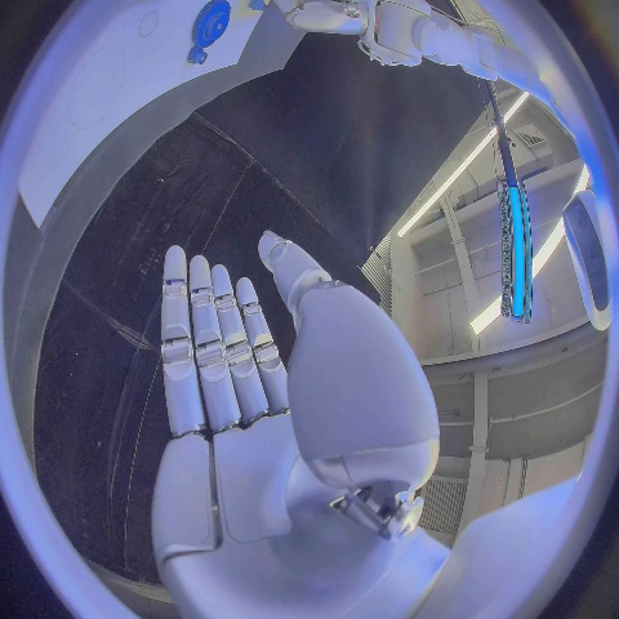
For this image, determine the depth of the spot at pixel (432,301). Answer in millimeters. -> roughly 2253 mm
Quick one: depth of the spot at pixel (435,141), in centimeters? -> roughly 75.2 cm
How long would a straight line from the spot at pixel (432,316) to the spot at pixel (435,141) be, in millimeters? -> roughly 2067 mm
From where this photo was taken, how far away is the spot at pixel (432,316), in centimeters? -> roughly 221.6 cm
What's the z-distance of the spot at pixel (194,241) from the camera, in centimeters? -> roughly 61.8 cm
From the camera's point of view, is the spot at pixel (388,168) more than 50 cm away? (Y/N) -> Y
